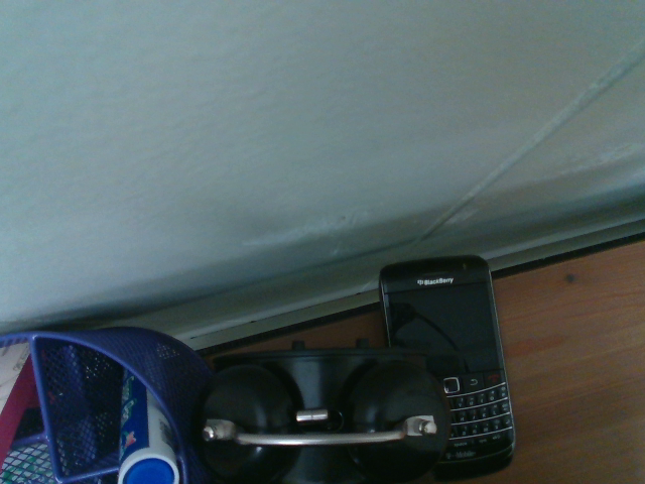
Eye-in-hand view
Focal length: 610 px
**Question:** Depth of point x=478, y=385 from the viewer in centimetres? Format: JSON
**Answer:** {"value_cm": 30.5}

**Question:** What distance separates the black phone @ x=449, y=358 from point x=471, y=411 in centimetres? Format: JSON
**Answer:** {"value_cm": 2.7}

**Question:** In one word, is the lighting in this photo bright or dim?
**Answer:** Dim

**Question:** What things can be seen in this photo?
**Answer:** A black BlackBerry phone, a black object with two rounded domes and a metal bar, and a purple mesh holder with a blue and white tube-like item in it, all on a wooden surface by a pale wall.

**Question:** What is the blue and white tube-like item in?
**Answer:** The purple mesh holder

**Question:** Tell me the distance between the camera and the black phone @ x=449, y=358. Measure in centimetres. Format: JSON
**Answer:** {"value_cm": 30.6}

